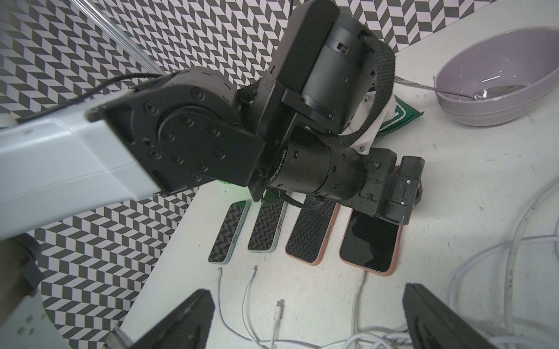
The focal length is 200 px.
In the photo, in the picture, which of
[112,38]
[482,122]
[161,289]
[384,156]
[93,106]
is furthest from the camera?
[112,38]

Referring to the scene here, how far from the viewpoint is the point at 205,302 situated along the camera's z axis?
0.08m

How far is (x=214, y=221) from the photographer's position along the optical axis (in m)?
0.52

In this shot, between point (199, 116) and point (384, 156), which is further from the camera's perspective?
point (384, 156)

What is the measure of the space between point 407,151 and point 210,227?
466mm

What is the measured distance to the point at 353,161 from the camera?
19.5 cm

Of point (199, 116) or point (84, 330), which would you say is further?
point (84, 330)

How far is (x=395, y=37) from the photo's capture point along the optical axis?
0.45 m

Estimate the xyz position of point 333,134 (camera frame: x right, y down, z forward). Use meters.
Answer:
(0.033, -0.031, 0.142)

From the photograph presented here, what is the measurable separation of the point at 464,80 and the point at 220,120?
341 millimetres

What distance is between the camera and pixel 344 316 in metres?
0.23

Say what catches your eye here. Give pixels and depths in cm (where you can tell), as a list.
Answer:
- white table [453,181]: 23.4 cm
- white charging cable [359,291]
- phone [371,241]: 24.6 cm

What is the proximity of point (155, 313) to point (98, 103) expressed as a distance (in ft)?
1.68

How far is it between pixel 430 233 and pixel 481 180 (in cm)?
8.0

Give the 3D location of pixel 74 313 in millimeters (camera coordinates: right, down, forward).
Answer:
(-560, 325, 508)

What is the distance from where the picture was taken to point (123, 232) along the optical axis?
1.955ft

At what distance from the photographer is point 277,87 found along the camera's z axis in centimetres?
11.4

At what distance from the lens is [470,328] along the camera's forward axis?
61 mm
